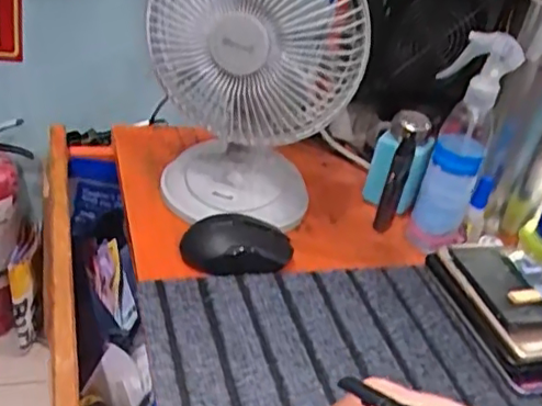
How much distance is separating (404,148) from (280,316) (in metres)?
0.223

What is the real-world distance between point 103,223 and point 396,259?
0.357 meters

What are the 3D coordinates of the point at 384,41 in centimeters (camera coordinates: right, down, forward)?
(12.4, -17.7, 72.2)

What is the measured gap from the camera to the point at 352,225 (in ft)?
2.289

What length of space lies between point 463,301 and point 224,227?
22.6 centimetres

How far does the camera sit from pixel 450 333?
0.576 m

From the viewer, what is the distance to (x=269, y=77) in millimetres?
571

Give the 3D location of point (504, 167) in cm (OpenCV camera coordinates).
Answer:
(24.2, -3.7, 68.9)

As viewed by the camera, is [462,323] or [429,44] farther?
[429,44]

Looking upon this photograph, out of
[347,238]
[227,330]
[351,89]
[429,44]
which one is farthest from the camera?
[429,44]

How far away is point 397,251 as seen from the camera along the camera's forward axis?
0.686 meters

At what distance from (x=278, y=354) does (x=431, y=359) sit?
0.130 metres

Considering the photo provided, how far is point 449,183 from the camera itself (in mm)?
650

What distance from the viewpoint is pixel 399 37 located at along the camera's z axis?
0.726 meters

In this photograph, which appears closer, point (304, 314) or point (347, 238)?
point (304, 314)

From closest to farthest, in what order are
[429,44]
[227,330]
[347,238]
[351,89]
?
1. [227,330]
2. [351,89]
3. [347,238]
4. [429,44]

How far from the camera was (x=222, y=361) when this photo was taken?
0.509m

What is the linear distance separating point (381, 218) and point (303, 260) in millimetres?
125

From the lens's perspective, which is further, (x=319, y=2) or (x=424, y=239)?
(x=424, y=239)

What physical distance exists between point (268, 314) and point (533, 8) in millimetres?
377

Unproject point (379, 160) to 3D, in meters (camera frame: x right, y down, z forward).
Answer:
(0.116, -0.045, 0.711)

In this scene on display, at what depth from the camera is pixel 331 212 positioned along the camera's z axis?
0.708 m

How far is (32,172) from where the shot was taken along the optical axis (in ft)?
5.129
